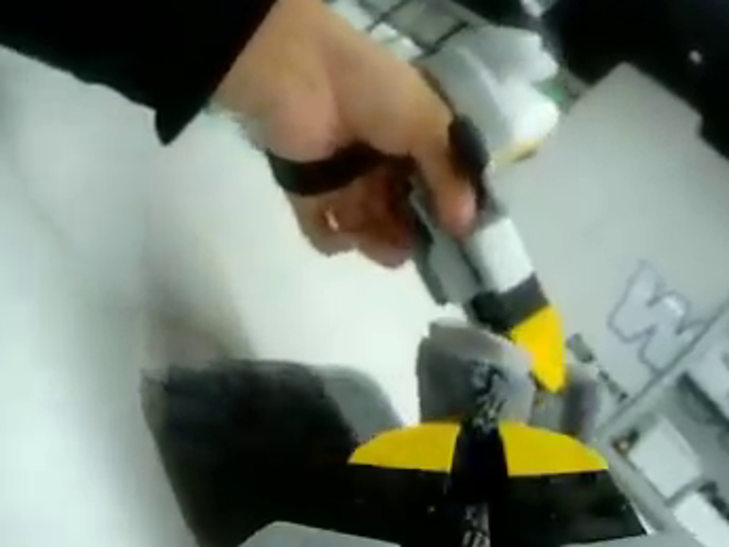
(1) For the log: distance between the spot at x=702, y=292 and the spot at x=645, y=106?
(a) 1.32 meters
(b) 0.72 meters
(c) 0.39 meters
Solution: a
(2) I want to know how far the spot at x=620, y=104 is from the camera.
(a) 1.22 meters
(b) 2.50 meters
Solution: b
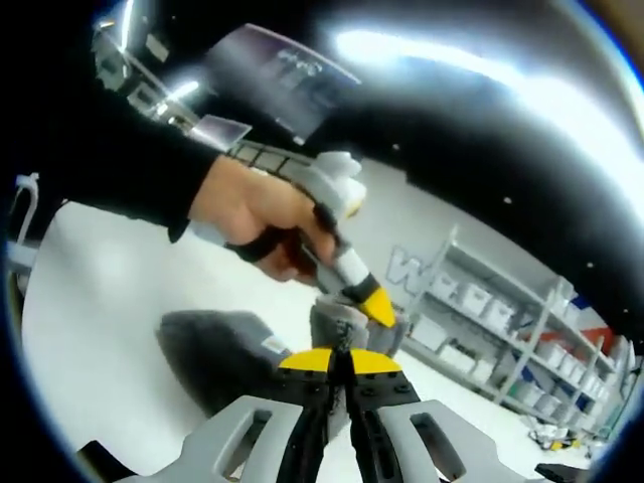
(3) For the log: distance between the spot at x=437, y=277 and the spot at x=294, y=122?
(a) 3.37 meters
(b) 0.76 meters
(c) 1.25 meters
(d) 2.06 meters
Solution: d
(4) I want to know how far the spot at x=294, y=122 is from the camera.
(a) 0.57 meters
(b) 0.97 meters
Solution: a
